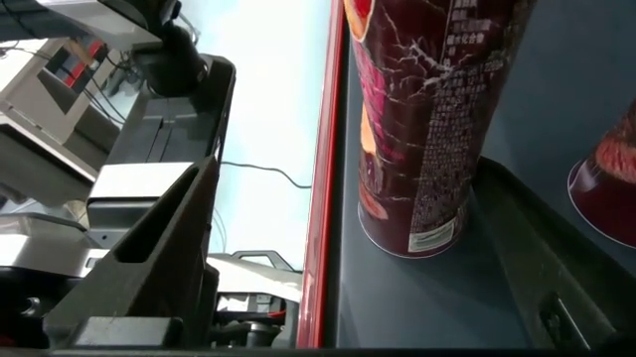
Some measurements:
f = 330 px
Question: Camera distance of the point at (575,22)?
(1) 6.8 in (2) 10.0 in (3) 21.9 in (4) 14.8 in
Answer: 2

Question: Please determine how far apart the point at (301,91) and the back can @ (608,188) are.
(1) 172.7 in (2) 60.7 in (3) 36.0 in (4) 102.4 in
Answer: 2

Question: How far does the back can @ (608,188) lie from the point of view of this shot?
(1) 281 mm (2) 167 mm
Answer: 2

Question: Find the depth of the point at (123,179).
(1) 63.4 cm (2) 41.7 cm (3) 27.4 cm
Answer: 2

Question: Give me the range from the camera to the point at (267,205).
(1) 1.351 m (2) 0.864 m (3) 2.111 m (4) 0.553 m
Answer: 1

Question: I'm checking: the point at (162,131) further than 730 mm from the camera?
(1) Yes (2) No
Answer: 2

